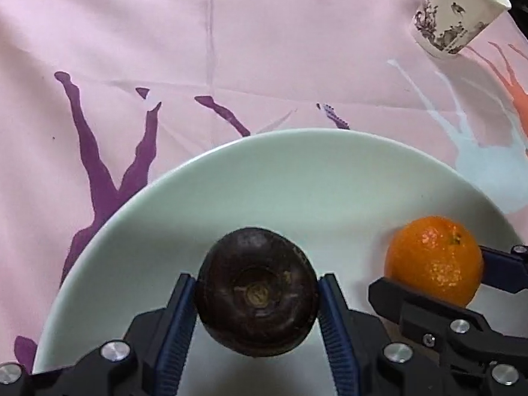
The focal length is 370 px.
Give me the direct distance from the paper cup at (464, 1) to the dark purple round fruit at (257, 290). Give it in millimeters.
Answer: 277mm
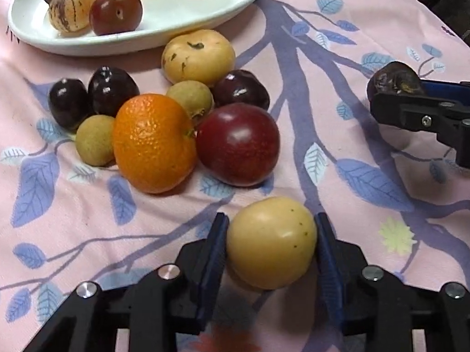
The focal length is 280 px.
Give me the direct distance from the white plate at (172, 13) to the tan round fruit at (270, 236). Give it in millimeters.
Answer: 202mm
